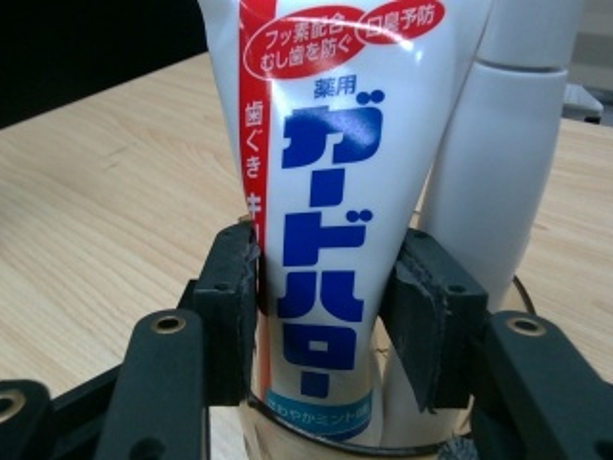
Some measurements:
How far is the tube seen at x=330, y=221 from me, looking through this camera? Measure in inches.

3 in

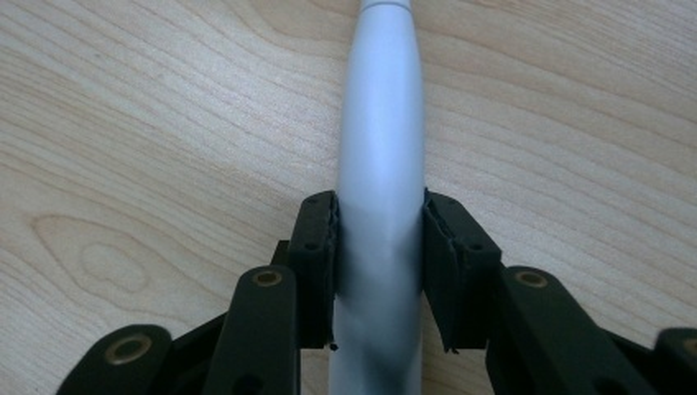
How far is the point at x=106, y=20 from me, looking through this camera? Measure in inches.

5 in

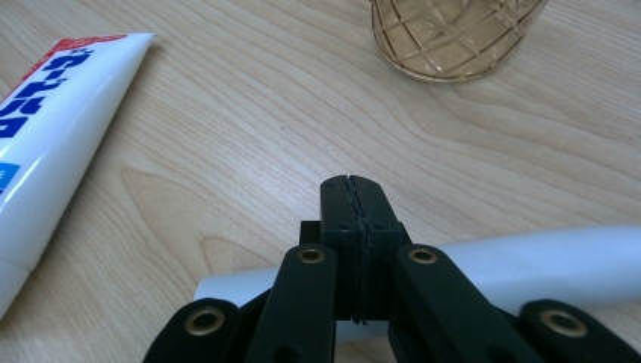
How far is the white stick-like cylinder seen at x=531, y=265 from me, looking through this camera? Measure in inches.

3 in

